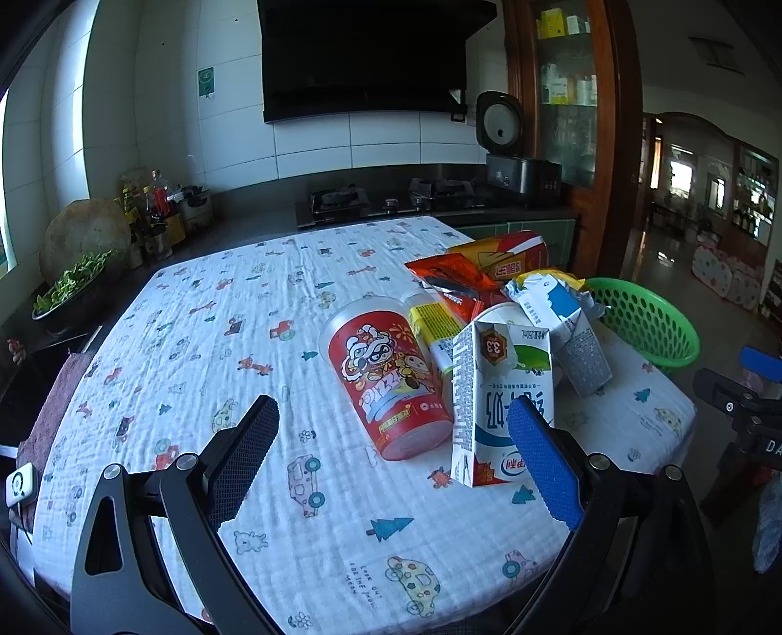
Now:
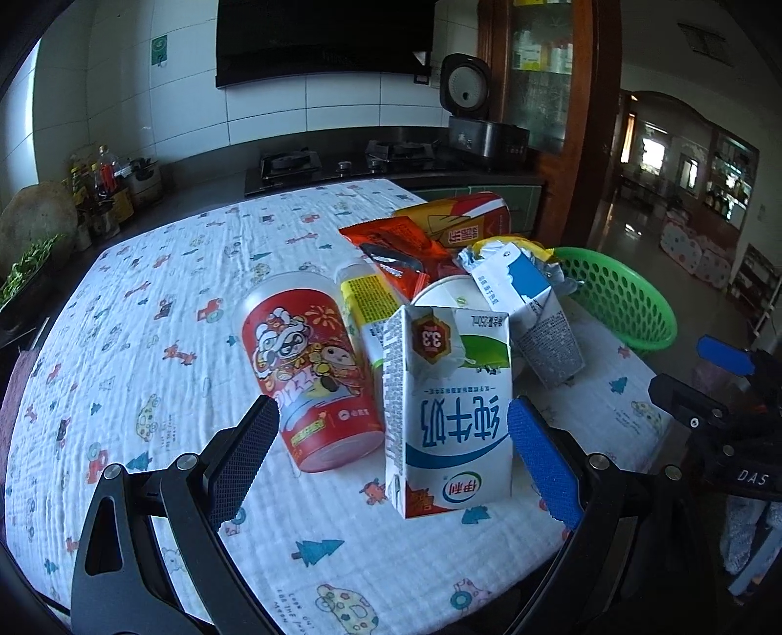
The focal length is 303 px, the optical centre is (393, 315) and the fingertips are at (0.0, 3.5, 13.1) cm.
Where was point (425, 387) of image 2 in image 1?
[489, 382]
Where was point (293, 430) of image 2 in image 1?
[382, 419]
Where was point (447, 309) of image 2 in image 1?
[504, 325]
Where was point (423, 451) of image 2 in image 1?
[488, 432]
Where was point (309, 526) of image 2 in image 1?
[384, 506]
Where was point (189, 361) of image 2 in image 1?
[265, 372]
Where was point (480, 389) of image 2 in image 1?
[529, 386]
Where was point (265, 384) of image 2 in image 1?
[355, 385]
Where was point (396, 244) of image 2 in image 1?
[454, 277]
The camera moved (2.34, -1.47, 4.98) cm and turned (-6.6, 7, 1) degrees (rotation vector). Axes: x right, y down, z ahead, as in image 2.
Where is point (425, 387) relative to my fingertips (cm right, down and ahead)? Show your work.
Match in image 1: (489, 382)
Lens distortion: small
With the camera's turn undone = (489, 382) rotated by (6.6, -7, -1) degrees = (449, 343)
Disparity in y = 343 - 387 = -44 px
Pixels from centre = 343 - 315 = 28 px
Depth = (focal length * move down - pixels from centre * move ahead) / disparity = (303 * (-1.47) - 28 * 4.98) / (-44) = (-445.41 - 139.44) / (-44) = -584.85 / (-44) = 13.3 cm
Right of the camera = (x - centre x) * depth / focal length = (425 - 393) * 13.3 / 303 = 1.4 cm
Down from the camera = (y - centre y) * depth / focal length = (387 - 315) * 13.3 / 303 = 3.2 cm
From the fingertips = (right, down, depth) - fingertips = (1.4, 3.2, 13.3) - (0.0, 3.5, 13.1) = (1.4, -0.3, 0.2) cm
Would the fingertips close on that exact spot? yes
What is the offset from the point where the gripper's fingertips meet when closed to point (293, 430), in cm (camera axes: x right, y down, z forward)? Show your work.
Match in image 1: (382, 419)
Lens distortion: too large to triangulate
Estimated depth ~ 15.1 cm
Right of the camera ~ -5.5 cm
Down from the camera ~ 6.3 cm
From the fingertips = (right, down, depth) - fingertips = (-5.5, 6.3, 15.1) - (0.0, 3.5, 13.1) = (-5.5, 2.8, 2.0) cm
Would the fingertips close on that exact spot? no
